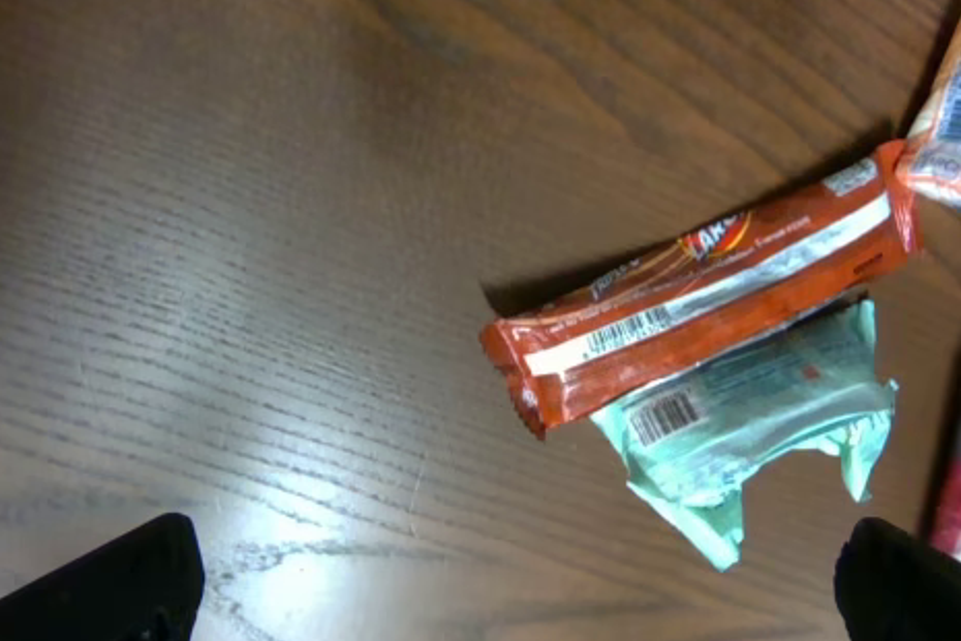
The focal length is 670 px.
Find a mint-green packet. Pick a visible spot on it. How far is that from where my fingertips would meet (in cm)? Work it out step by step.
Where the fingertips would meet: at (509, 555), depth ~ 9.5 cm
Mint-green packet: at (788, 395), depth ~ 24.4 cm
Forward = object depth - fingertip depth = 24.4 - 9.5 = 14.9 cm
Right of the fingertips ~ 10.0 cm
Down from the fingertips ~ -0.5 cm
Distance = sqrt(forward**2 + right**2 + down**2) = sqrt(14.9**2 + 10.0**2 + (-0.5)**2) = 18.0 cm
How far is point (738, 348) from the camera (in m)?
0.259
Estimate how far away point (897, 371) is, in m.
0.301
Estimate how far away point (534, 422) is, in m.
0.247
